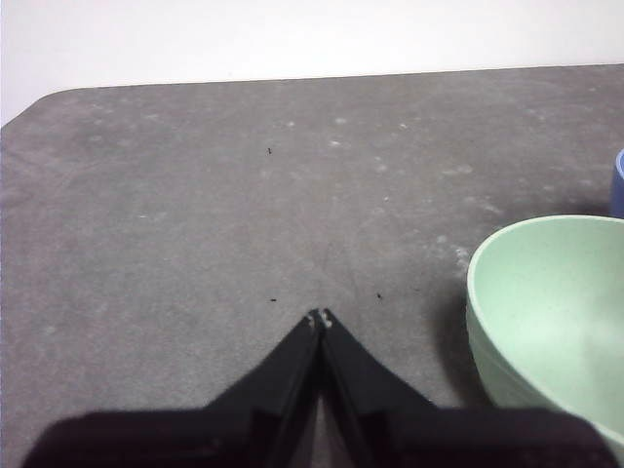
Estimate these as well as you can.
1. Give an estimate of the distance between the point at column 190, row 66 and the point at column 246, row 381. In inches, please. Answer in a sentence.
The point at column 190, row 66 and the point at column 246, row 381 sit about 28.8 inches from each other.
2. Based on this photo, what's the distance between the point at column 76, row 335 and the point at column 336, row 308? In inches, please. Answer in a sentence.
The 3D distance between the point at column 76, row 335 and the point at column 336, row 308 comes to 6.7 inches.
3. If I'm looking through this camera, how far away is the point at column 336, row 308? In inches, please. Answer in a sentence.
The point at column 336, row 308 lies at roughly 12.0 inches from the camera.
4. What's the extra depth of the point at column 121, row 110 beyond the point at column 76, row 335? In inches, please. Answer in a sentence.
The distance from the camera to the point at column 121, row 110 exceeds that to the point at column 76, row 335 by 13.8 inches.
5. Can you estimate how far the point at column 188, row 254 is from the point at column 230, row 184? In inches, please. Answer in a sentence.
The Euclidean distance from the point at column 230, row 184 to the point at column 188, row 254 measures 4.6 inches.
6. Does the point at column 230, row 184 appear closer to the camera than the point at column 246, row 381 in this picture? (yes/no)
no
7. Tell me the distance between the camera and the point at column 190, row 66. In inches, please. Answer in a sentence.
The point at column 190, row 66 sits 28.6 inches from the camera.
